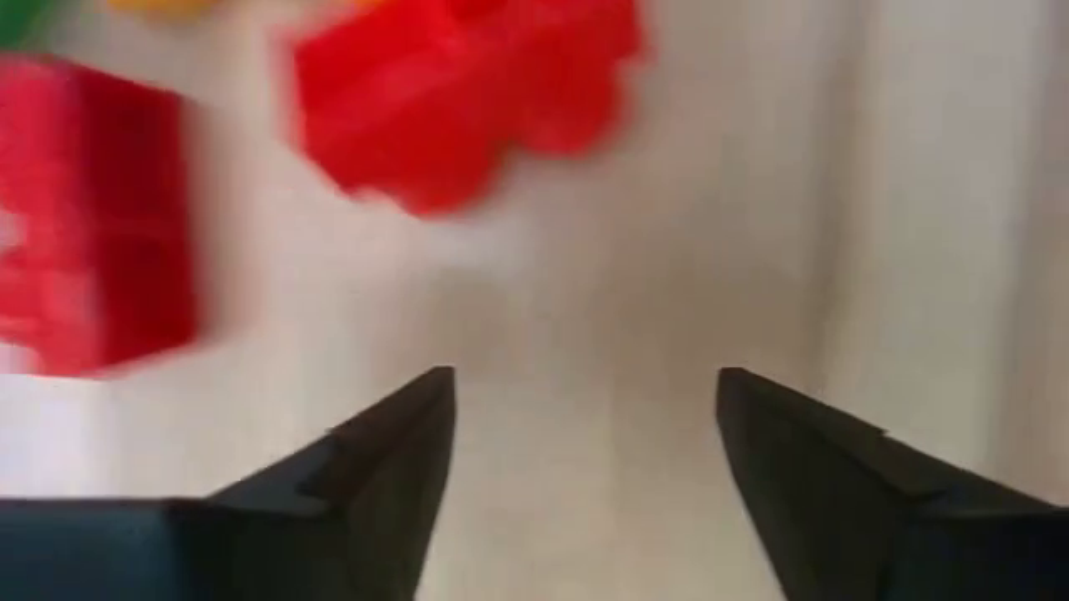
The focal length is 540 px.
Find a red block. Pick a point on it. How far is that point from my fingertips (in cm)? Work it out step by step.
Where the fingertips would meet: at (588, 400), depth ≈ 11.0 cm
Red block: at (97, 303), depth ≈ 11.2 cm
Forward = object depth − fingertip depth = 11.2 − 11.0 = 0.2 cm
Right of the fingertips ≈ -10.2 cm
Down from the fingertips ≈ -2.0 cm
Total distance = √(forward² + right² + down²) = √(0.2² + (-10.2)² + (-2.0)²) = 10.4 cm
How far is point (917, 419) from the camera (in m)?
0.14
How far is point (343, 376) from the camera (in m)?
0.14
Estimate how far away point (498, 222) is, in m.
0.13
